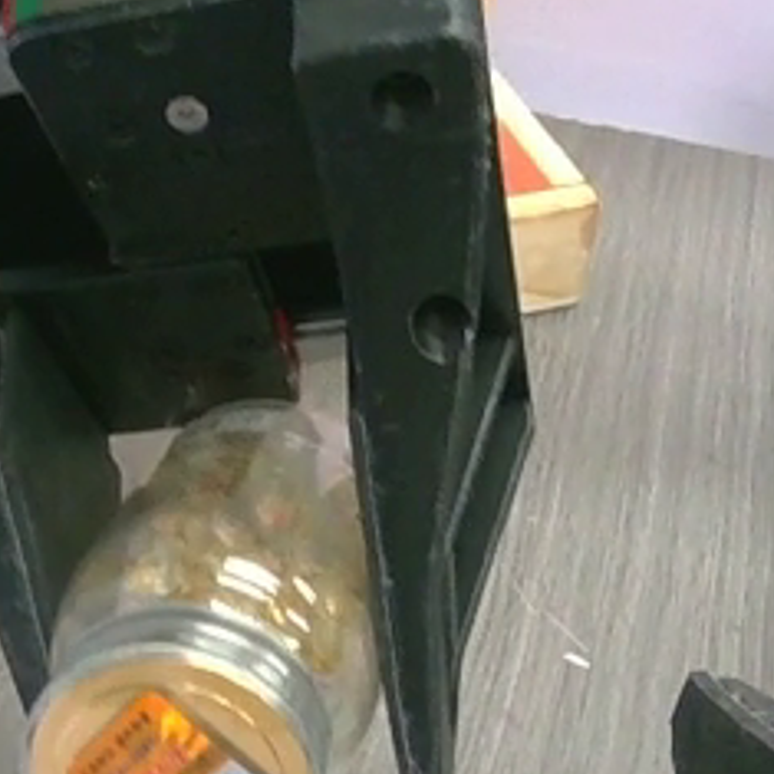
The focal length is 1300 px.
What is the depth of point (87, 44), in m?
0.16
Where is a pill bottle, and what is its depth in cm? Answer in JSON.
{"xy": [199, 713], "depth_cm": 16.0}
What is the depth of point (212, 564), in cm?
18.2
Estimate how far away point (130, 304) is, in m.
0.21
